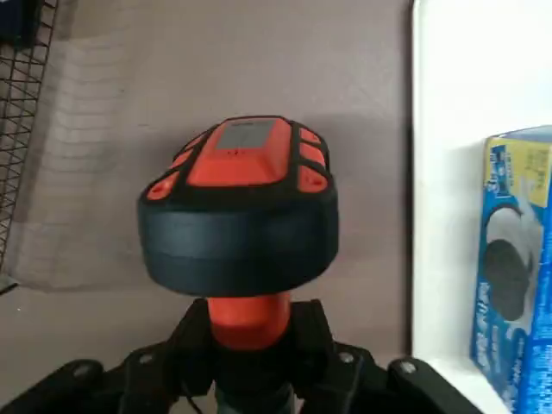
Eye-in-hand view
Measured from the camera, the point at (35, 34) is 24 centimeters away.
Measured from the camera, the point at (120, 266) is 29 centimeters away.
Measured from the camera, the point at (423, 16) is 20 centimeters away.
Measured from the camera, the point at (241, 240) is 8 centimeters away.
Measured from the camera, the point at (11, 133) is 27 centimeters away.
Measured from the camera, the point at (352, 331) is 27 centimeters away.
